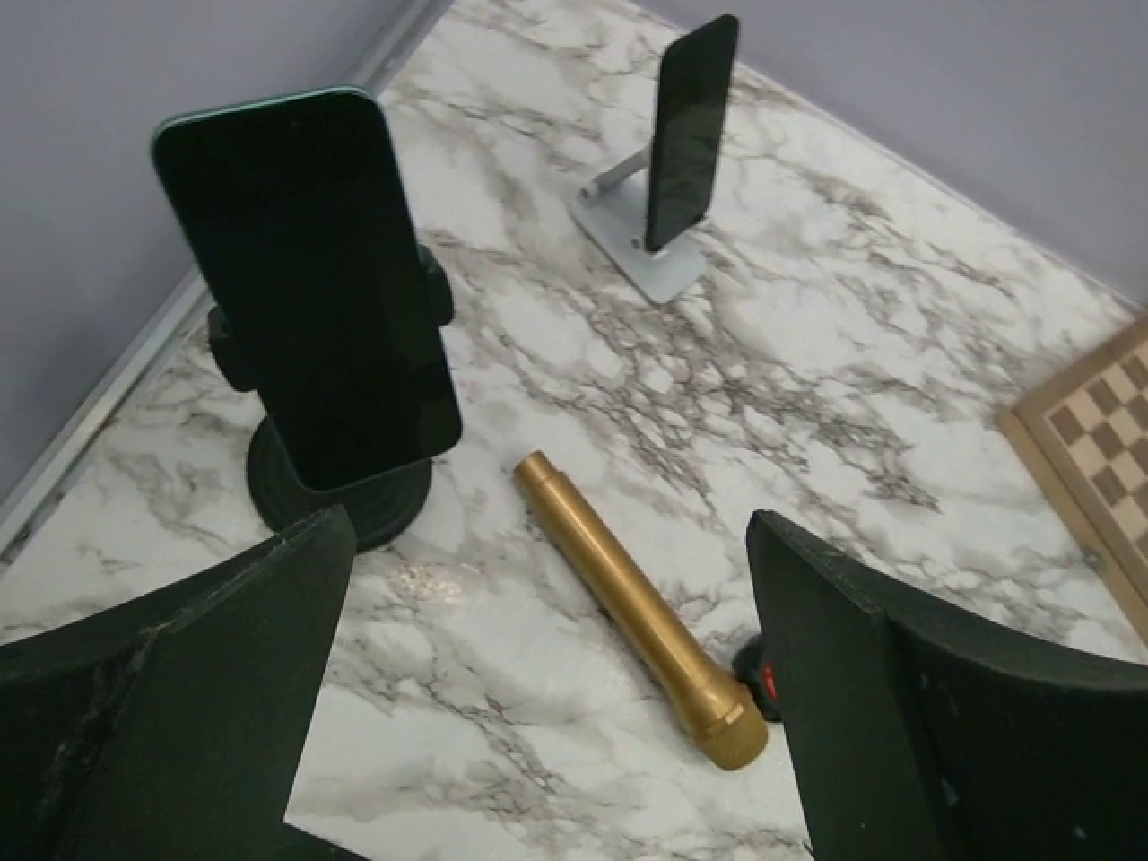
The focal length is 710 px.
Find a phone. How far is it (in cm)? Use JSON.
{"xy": [284, 187], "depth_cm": 21.9}
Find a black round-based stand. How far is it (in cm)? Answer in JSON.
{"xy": [384, 503], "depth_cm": 43.2}
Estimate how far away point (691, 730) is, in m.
0.428
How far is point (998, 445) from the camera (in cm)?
60.4
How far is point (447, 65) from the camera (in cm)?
57.1
